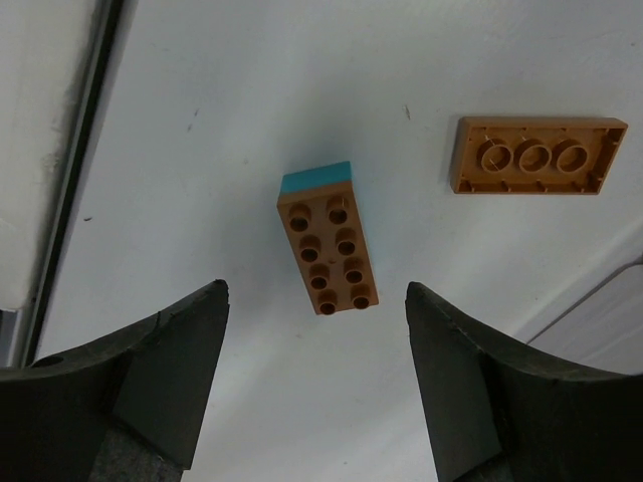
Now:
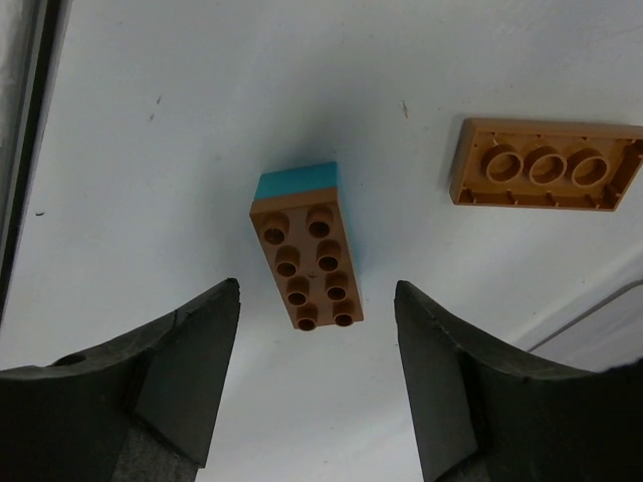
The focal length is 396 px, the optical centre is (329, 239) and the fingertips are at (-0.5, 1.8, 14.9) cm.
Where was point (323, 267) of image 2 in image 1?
[342, 252]
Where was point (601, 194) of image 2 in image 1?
[585, 180]
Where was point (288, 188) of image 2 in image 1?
[309, 183]
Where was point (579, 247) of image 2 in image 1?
[570, 231]
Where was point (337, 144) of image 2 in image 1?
[349, 145]
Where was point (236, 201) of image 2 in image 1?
[261, 199]
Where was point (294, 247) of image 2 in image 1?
[316, 236]
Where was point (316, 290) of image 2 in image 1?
[336, 276]
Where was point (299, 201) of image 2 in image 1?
[319, 193]
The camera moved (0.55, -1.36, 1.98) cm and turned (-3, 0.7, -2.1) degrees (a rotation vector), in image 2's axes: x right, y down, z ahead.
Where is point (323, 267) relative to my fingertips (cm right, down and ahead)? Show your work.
In image 1: (342, 252)
Lens distortion: small
Without the rotation = (342, 252) rotated by (3, -0.7, 2.1) degrees = (337, 232)
Disparity in y = 232 - 267 = -35 px
Pixels from centre = 232 - 239 = -7 px
Depth = (focal length * move down - pixels from centre * move ahead) / disparity = (396 * (-1.36) - (-7) * 1.98) / (-35) = (-538.56 - (-13.86)) / (-35) = -524.7 / (-35) = 15.0 cm
Right of the camera = (x - centre x) * depth / focal length = (323 - 329) * 15.0 / 396 = -0.2 cm
Down from the camera = (y - centre y) * depth / focal length = (267 - 239) * 15.0 / 396 = 1.1 cm
From the fingertips = (right, down, depth) - fingertips = (-0.2, 1.1, 15.0) - (-0.5, 1.8, 14.9) = (0.3, -0.7, 0.1) cm
Between the fingers? maybe
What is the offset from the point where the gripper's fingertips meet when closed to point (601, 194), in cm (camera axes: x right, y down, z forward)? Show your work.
In image 1: (585, 180)
Lens distortion: small
Without the rotation = (585, 180) rotated by (3, -0.7, 2.1) degrees = (583, 169)
Disparity in y = 169 - 194 = -25 px
Pixels from centre = 169 - 239 = -70 px
Depth = (focal length * move down - pixels from centre * move ahead) / disparity = (396 * (-1.36) - (-70) * 1.98) / (-25) = (-538.56 - (-138.6)) / (-25) = -399.96 / (-25) = 16.0 cm
Right of the camera = (x - centre x) * depth / focal length = (601 - 329) * 16.0 / 396 = 11.0 cm
Down from the camera = (y - centre y) * depth / focal length = (194 - 239) * 16.0 / 396 = -1.8 cm
From the fingertips = (right, down, depth) - fingertips = (11.0, -1.8, 16.0) - (-0.5, 1.8, 14.9) = (11.5, -3.6, 1.1) cm
Between the fingers? no
